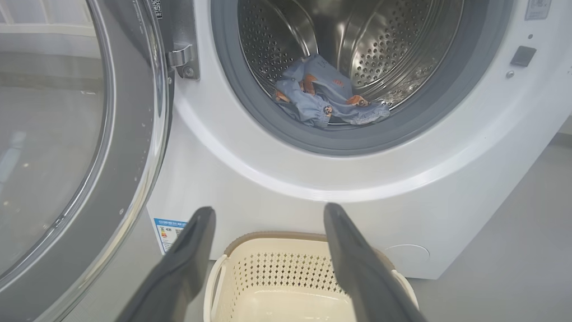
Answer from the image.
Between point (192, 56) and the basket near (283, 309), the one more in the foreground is point (192, 56).
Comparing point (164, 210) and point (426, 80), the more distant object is point (164, 210).
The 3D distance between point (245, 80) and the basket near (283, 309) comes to 42.5 cm.
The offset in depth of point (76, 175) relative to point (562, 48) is -8.2 cm.
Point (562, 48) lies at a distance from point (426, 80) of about 14.6 cm.
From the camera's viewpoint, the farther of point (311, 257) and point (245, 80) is point (311, 257).
